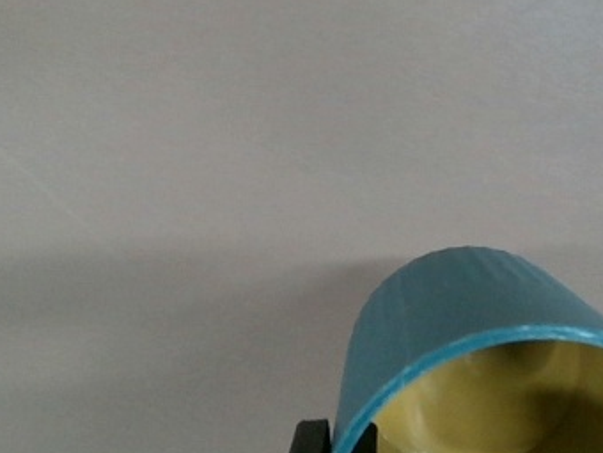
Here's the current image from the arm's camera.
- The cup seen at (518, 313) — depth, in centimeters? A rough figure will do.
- 13 cm
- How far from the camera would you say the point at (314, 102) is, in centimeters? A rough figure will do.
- 29 cm
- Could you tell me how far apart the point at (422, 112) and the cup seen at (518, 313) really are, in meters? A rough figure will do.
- 0.16 m
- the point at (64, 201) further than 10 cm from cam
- yes
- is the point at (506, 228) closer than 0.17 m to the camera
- no
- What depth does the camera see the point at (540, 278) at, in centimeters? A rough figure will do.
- 21 cm
